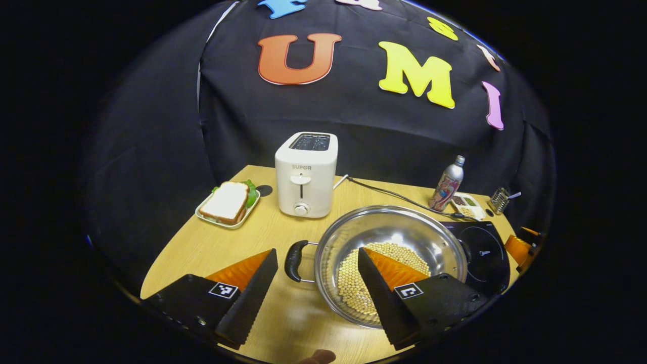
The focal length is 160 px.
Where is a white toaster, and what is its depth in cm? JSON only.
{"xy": [306, 174], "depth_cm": 29.1}
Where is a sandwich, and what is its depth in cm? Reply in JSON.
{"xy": [226, 203], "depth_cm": 31.7}
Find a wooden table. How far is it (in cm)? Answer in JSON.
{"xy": [212, 247], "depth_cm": 24.8}
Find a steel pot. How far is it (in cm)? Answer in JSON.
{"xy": [404, 230], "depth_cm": 29.6}
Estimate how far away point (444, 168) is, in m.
0.579
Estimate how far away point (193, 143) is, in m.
0.476
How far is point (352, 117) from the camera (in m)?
0.529
